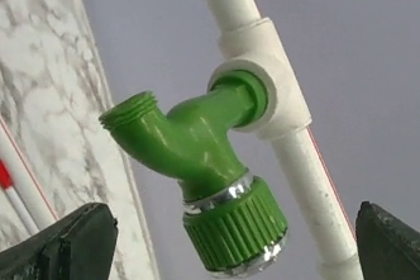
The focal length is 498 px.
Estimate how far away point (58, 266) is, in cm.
10.6
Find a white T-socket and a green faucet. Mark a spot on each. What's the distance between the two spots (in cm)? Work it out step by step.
White T-socket: pixel (286, 100), depth ≈ 26.6 cm
Green faucet: pixel (204, 159), depth ≈ 18.6 cm
Gap across the image ≈ 4.7 cm
Depth gap = 26.6 − 18.6 = 8.0 cm
Total distance = √(gap across the image² + depth gap²) = √(4.7² + 8.0²) = 9.3 cm
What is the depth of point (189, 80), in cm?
78.6
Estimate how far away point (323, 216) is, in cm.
29.1
